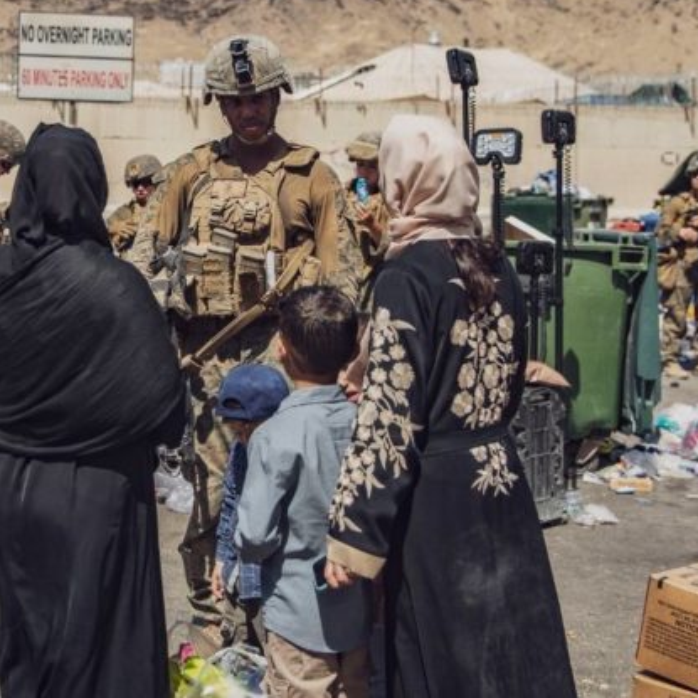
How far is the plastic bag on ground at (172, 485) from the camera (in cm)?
758.6
